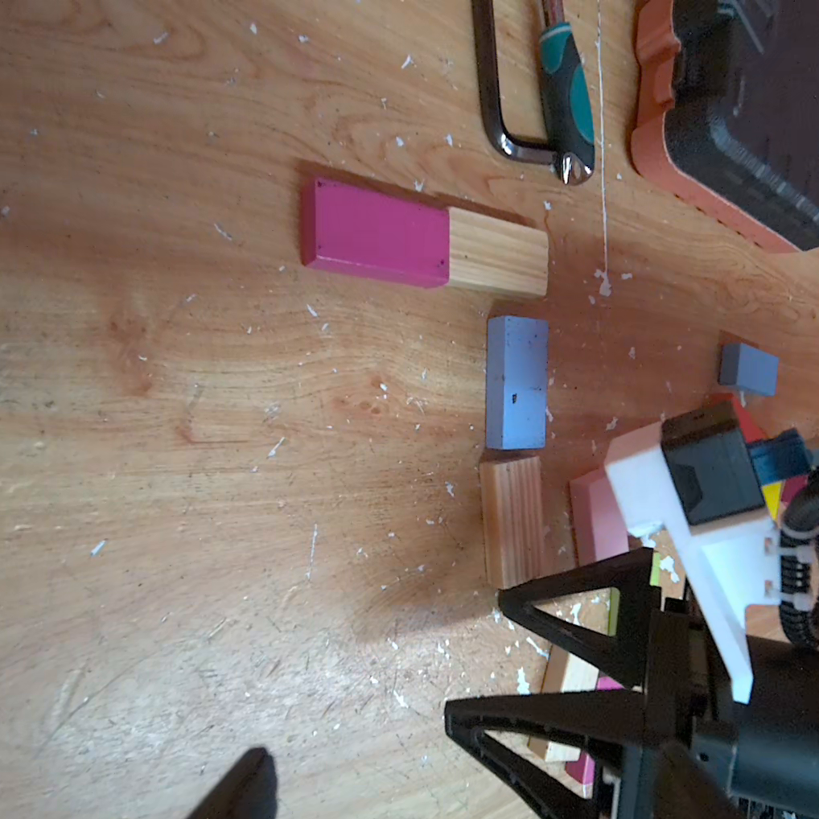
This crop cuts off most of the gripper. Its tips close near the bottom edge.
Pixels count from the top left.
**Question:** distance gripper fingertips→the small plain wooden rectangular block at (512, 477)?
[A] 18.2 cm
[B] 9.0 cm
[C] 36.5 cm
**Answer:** A

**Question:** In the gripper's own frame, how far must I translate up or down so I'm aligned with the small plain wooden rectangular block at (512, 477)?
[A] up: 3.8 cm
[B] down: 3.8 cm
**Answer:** B

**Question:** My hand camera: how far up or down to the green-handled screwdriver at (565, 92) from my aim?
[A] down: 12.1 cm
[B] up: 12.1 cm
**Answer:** B

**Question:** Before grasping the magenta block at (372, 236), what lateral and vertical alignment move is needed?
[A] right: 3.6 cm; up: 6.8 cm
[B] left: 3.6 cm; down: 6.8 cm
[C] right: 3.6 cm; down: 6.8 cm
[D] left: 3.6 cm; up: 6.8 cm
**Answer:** D

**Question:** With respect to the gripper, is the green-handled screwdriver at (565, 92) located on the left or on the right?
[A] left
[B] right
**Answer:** B

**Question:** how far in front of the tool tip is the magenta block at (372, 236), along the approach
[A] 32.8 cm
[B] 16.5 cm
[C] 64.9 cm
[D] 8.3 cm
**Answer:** B

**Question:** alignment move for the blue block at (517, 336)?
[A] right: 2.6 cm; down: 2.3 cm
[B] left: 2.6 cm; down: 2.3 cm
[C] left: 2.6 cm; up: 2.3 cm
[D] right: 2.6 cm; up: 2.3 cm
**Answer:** D

